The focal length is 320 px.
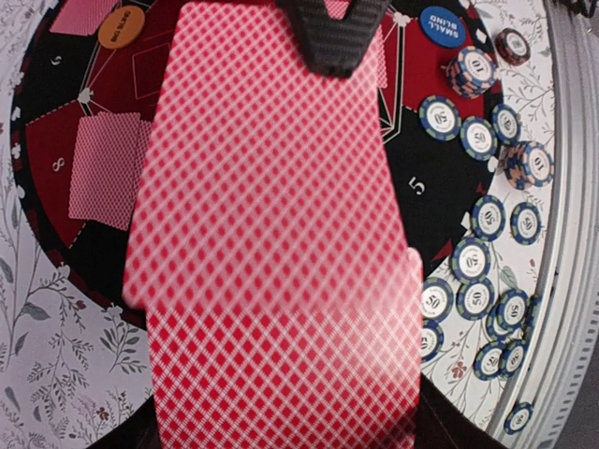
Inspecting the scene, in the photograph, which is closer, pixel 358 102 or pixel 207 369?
pixel 207 369

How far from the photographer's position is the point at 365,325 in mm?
67

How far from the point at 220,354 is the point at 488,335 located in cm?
26.7

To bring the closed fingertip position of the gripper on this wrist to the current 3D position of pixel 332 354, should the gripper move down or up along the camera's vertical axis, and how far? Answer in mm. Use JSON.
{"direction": "up", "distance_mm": 23}

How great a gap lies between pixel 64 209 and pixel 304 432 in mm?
263

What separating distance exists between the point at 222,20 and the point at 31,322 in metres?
0.31

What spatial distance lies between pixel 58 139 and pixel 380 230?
0.934 feet

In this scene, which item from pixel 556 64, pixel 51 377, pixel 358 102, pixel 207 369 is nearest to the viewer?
pixel 207 369

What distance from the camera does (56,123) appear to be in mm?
223

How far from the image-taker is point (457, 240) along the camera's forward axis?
0.24m

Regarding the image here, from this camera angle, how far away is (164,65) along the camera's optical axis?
0.23 meters

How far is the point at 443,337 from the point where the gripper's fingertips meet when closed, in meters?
0.19

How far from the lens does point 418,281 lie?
2.82 inches

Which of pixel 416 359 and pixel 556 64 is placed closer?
pixel 416 359

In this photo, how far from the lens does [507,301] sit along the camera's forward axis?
233 mm

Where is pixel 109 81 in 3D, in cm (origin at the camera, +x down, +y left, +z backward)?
(-12.0, 16.2, -22.6)

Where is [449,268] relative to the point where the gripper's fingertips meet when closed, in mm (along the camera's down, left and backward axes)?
(-12, -123, -143)

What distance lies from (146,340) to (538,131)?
1.328 ft

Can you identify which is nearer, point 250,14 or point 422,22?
point 250,14

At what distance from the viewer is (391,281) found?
7.0 centimetres

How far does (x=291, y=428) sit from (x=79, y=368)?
267 millimetres

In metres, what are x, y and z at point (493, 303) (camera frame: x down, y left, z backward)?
(0.073, -0.173, -0.237)

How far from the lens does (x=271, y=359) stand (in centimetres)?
6.3

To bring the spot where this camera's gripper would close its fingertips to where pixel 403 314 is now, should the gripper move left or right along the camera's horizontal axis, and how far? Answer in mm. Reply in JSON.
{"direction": "right", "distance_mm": 24}

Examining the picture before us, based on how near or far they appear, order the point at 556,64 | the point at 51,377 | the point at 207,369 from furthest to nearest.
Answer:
the point at 556,64, the point at 51,377, the point at 207,369

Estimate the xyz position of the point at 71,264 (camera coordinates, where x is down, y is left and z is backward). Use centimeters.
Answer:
(3.7, 18.9, -22.1)

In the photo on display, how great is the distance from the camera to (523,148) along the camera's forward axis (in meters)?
0.22
